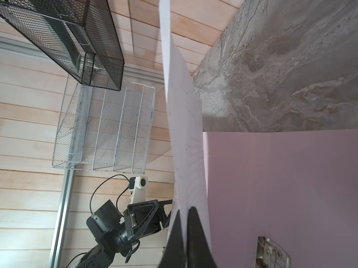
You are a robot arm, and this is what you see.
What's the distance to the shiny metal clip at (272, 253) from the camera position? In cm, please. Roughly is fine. 15
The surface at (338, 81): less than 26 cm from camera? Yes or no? Yes
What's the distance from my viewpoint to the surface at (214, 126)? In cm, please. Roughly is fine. 32
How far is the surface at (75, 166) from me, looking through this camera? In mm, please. 625
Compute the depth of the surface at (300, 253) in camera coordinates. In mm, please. 121
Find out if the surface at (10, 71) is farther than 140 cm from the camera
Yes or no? No
